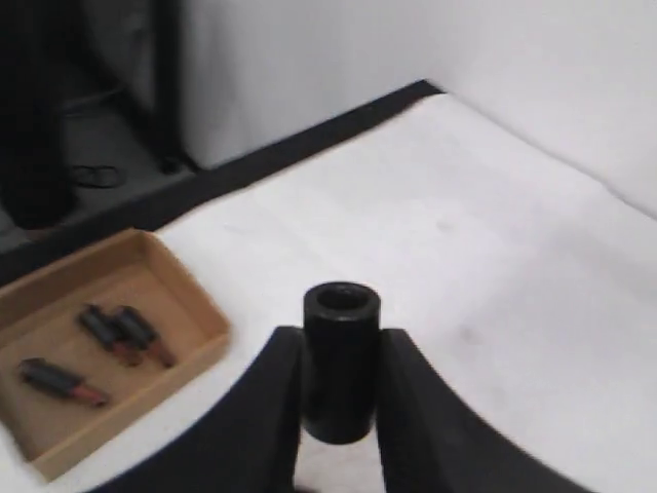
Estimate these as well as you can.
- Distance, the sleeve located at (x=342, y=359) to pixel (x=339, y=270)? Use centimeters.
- 47.1 cm
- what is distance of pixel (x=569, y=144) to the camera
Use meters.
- 0.620 m
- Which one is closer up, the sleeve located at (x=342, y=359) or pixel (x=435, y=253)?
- the sleeve located at (x=342, y=359)
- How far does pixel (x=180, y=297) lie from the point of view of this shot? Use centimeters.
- 49.2 cm
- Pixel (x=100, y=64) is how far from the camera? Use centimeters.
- 184.2 cm
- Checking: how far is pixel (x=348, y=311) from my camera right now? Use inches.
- 4.3 in
